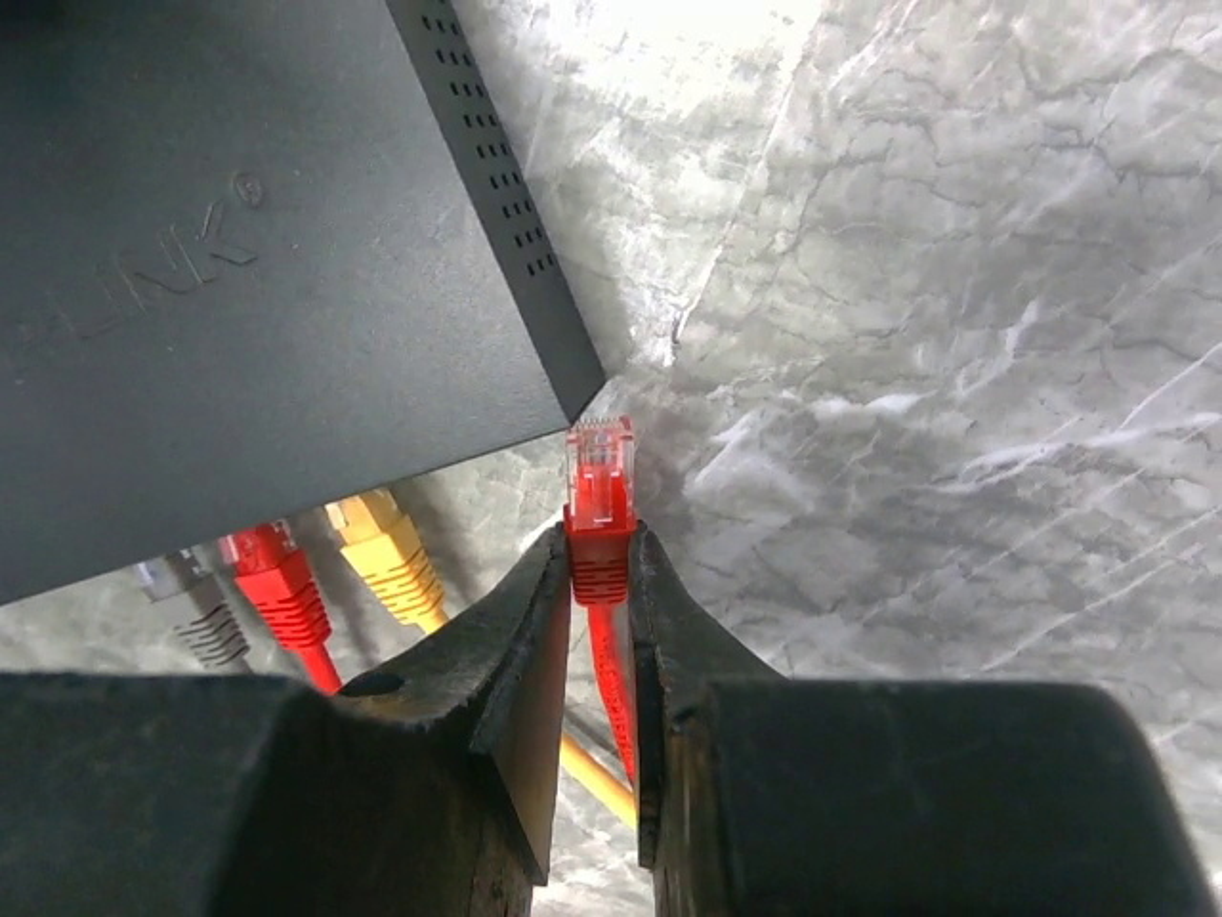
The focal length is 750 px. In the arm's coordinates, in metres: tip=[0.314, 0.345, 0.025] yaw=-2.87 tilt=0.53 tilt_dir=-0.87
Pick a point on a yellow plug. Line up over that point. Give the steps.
Yellow plug: at (382, 543)
Where the gripper would land: (598, 548)
Offset right in the picture ≈ -0.044 m
Offset up in the picture ≈ -0.002 m
Picture right, in the arm's axes = (cos(yaw), sin(yaw)) = (cos(-2.87), sin(-2.87)) = (-0.963, -0.268)
Picture up, in the arm's axes = (-sin(yaw), cos(yaw)) = (0.268, -0.963)
Move = offset right * picture right + offset up * picture up = -0.044 * (-0.963, -0.268) + (-0.002) * (0.268, -0.963) = (0.042, 0.014) m
Target = tip + move = (0.314, 0.345) + (0.042, 0.014) = (0.356, 0.359) m
Length of the move = sqrt(0.042^2 + 0.014^2) = 0.044 m
Lined up before the move (within 0.02 m)? 0.044 >= 0.02, so no
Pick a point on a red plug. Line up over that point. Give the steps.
Red plug: at (600, 474)
Where the gripper would land: (598, 548)
Offset right in the picture ≈ 0.000 m
Offset up in the picture ≈ 0.016 m
Picture right, in the arm's axes = (cos(yaw), sin(yaw)) = (cos(-2.87), sin(-2.87)) = (-0.963, -0.268)
Picture up, in the arm's axes = (-sin(yaw), cos(yaw)) = (0.268, -0.963)
Move = offset right * picture right + offset up * picture up = 0.000 * (-0.963, -0.268) + 0.016 * (0.268, -0.963) = (0.004, -0.015) m
Target = tip + move = (0.314, 0.345) + (0.004, -0.015) = (0.318, 0.330) m
Length of the move = sqrt(0.004^2 + (-0.015)^2) = 0.016 m
Lined up before the move (within 0.02 m)? 0.016 < 0.02, so yes
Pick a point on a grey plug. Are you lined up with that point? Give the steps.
Grey plug: at (191, 608)
Where the gripper would land: (598, 548)
Offset right in the picture ≈ -0.099 m
Offset up in the picture ≈ -0.027 m
Picture right, in the arm's axes = (cos(yaw), sin(yaw)) = (cos(-2.87), sin(-2.87)) = (-0.963, -0.268)
Picture up, in the arm's axes = (-sin(yaw), cos(yaw)) = (0.268, -0.963)
Move = offset right * picture right + offset up * picture up = -0.099 * (-0.963, -0.268) + (-0.027) * (0.268, -0.963) = (0.088, 0.053) m
Target = tip + move = (0.314, 0.345) + (0.088, 0.053) = (0.402, 0.398) m
Length of the move = sqrt(0.088^2 + 0.053^2) = 0.103 m
Lined up (within 0.02 m)? 0.103 >= 0.02, so no
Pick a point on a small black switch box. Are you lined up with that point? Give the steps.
Small black switch box: at (230, 249)
Where the gripper would land: (598, 548)
Offset right in the picture ≈ -0.058 m
Offset up in the picture ≈ 0.059 m
Picture right, in the arm's axes = (cos(yaw), sin(yaw)) = (cos(-2.87), sin(-2.87)) = (-0.963, -0.268)
Picture up, in the arm's axes = (-sin(yaw), cos(yaw)) = (0.268, -0.963)
Move = offset right * picture right + offset up * picture up = -0.058 * (-0.963, -0.268) + 0.059 * (0.268, -0.963) = (0.072, -0.041) m
Target = tip + move = (0.314, 0.345) + (0.072, -0.041) = (0.386, 0.304) m
Length of the move = sqrt(0.072^2 + (-0.041)^2) = 0.083 m
Lined up (within 0.02 m)? 0.083 >= 0.02, so no
